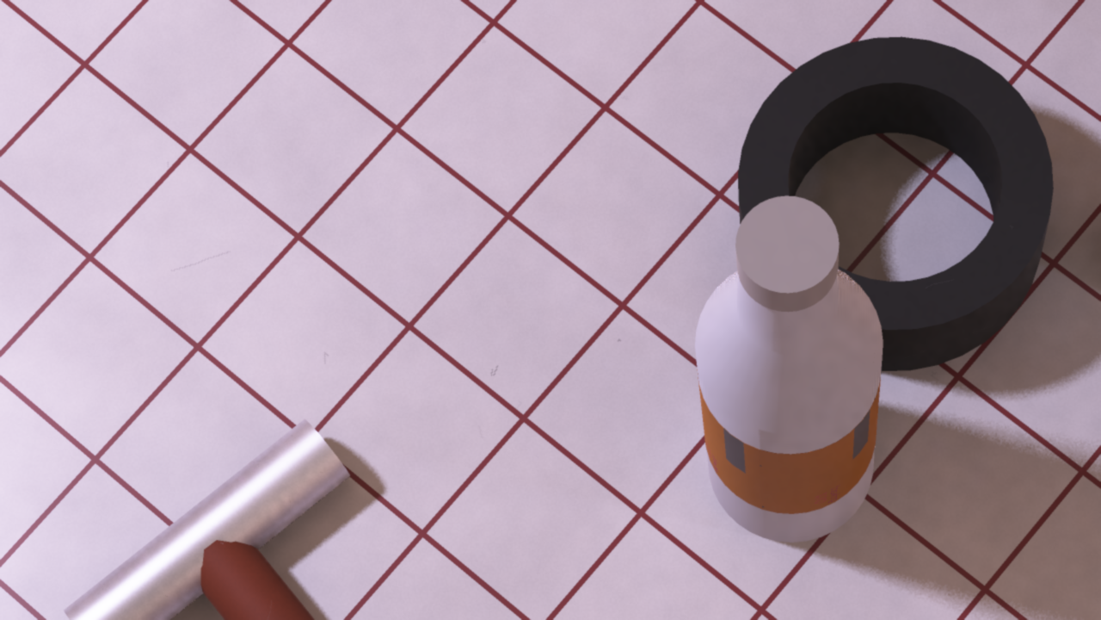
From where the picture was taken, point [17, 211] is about 1.146 metres away.
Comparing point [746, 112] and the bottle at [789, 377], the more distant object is point [746, 112].
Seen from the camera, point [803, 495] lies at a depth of 1.021 metres.
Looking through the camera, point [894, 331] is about 1.055 metres away.
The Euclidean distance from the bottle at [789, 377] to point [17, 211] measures 0.358 metres.
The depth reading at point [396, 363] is 1.114 metres.
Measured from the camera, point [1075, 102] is 1.126 metres away.
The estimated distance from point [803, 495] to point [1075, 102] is 0.208 metres.
